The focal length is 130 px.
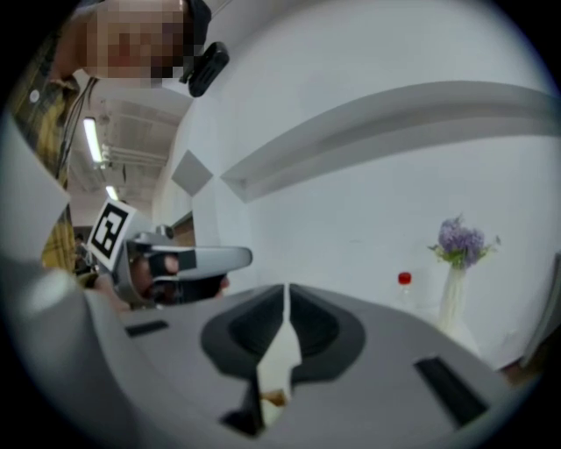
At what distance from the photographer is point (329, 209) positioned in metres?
0.51

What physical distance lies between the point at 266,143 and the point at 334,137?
0.28 metres

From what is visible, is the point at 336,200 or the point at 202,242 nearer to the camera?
the point at 336,200

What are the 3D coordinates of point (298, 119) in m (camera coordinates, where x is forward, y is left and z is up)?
(0.393, -0.056, 0.354)

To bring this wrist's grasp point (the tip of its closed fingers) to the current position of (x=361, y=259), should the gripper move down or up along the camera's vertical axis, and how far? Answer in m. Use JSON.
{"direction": "down", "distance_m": 0.089}

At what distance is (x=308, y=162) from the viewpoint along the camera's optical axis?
548mm

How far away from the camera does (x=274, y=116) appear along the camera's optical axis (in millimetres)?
451

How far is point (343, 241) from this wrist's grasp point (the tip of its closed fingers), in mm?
444

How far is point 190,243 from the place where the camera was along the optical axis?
4.818ft

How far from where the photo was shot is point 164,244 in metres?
0.13

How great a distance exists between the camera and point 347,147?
1.474 feet

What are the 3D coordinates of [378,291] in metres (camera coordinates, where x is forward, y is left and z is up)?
(0.398, -0.361, -0.266)

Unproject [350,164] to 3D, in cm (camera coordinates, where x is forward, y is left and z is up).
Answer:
(45.0, -25.9, 21.7)

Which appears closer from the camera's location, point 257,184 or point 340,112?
point 340,112

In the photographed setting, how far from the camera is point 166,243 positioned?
139 millimetres

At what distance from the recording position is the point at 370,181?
0.41 m

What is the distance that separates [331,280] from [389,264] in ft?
0.77

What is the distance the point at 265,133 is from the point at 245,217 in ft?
1.55

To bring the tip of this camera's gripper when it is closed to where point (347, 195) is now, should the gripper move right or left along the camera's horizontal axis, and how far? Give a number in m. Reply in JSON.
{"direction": "right", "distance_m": 0.253}

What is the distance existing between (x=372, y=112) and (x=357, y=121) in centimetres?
6.8

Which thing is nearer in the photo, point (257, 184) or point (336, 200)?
point (336, 200)

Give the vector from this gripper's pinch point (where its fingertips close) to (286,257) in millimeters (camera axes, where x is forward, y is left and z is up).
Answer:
(527, -25, -125)

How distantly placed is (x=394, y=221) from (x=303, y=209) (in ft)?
1.17

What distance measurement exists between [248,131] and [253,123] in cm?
4.4

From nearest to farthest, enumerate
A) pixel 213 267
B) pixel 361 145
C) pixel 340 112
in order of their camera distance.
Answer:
pixel 213 267 < pixel 340 112 < pixel 361 145

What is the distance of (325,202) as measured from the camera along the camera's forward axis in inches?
20.23

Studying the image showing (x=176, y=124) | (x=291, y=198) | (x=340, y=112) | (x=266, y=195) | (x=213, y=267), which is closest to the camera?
(x=213, y=267)
